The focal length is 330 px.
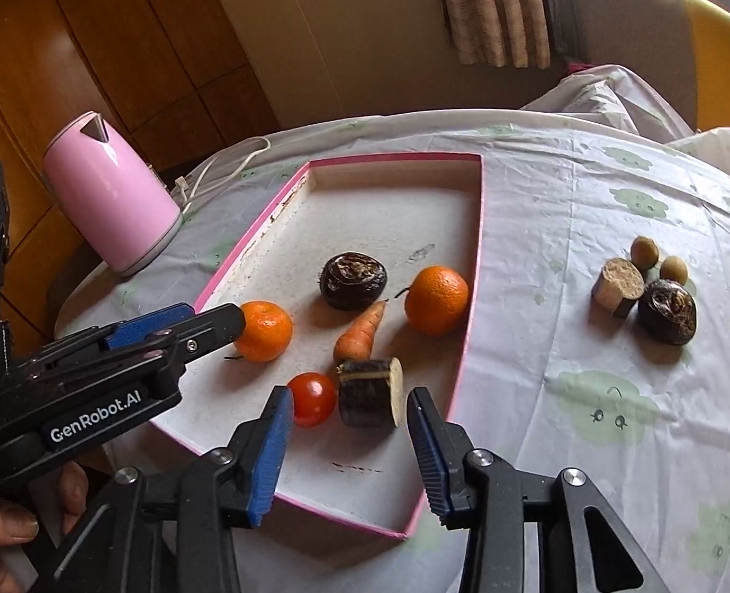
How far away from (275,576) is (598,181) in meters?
0.403

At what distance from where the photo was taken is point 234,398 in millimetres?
193

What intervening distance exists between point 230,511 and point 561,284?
221 millimetres

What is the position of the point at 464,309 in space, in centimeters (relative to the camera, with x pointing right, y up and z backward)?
(5.3, -0.7, -16.9)

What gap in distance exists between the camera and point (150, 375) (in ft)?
0.265

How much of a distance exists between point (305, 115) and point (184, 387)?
5.323 feet

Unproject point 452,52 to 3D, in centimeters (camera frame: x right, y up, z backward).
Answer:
(33.0, 88.7, -90.7)

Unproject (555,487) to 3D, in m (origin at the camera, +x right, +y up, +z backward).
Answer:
(0.052, -0.050, -0.065)

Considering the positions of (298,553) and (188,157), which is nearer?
(298,553)

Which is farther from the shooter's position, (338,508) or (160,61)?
(160,61)

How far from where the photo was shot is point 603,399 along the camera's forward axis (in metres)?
0.136

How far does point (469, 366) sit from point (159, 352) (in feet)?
0.504

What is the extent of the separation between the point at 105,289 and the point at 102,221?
0.400 ft

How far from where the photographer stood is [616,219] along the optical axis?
0.214m

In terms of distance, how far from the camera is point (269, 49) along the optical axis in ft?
3.954

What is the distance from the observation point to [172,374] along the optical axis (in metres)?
0.089

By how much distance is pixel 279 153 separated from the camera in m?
0.450

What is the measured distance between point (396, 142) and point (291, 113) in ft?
4.702

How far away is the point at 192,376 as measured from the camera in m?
0.212

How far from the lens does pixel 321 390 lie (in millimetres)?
161

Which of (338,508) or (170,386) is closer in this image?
(170,386)

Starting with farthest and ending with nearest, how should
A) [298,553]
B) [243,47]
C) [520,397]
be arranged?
[243,47], [520,397], [298,553]

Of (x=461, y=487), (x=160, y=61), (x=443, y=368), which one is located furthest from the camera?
(x=160, y=61)
